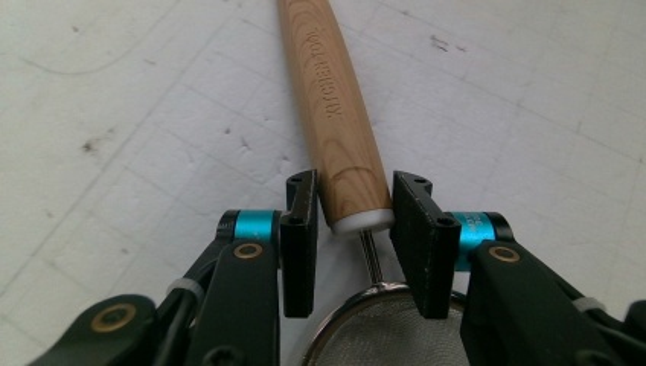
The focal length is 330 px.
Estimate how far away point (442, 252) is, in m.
0.068
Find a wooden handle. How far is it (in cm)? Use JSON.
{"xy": [343, 154], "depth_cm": 9.0}
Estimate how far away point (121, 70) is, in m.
0.135
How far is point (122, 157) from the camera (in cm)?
12.3
